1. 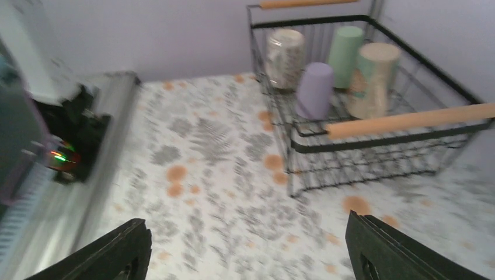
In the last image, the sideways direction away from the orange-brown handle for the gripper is left.
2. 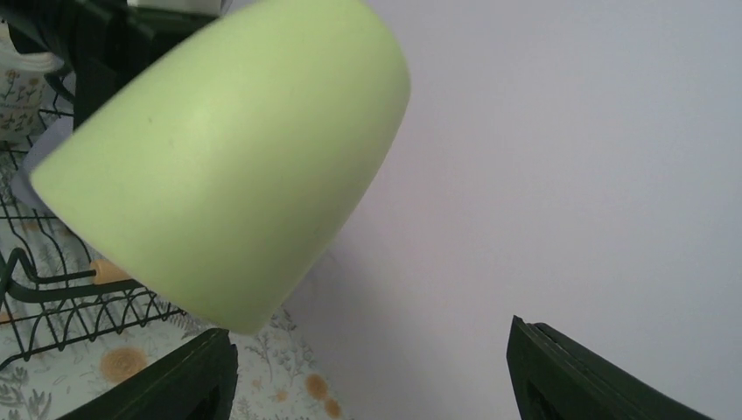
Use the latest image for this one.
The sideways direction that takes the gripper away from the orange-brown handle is right.
